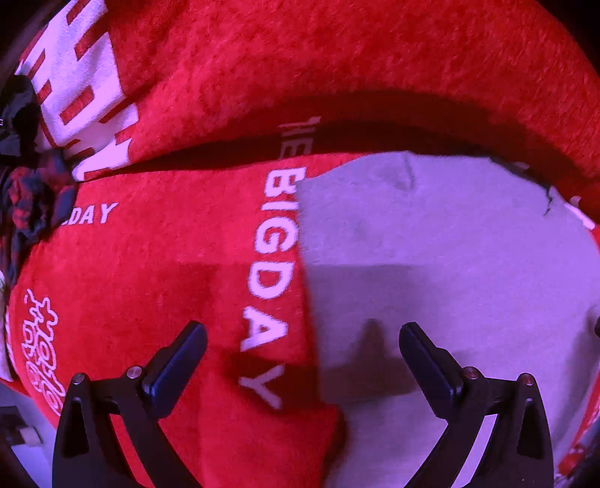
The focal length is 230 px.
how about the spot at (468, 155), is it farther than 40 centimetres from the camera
No
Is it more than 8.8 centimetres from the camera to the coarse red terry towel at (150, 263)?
Yes
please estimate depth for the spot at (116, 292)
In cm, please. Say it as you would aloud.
Twenty-one centimetres
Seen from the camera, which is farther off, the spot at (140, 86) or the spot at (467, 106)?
The spot at (140, 86)
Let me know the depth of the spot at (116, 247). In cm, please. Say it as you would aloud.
Twenty-two centimetres
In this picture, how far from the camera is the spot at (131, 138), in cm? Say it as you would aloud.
Twenty centimetres
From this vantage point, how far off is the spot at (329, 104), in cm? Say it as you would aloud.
Sixteen centimetres
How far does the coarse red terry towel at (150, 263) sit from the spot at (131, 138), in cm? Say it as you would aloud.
Sixteen centimetres
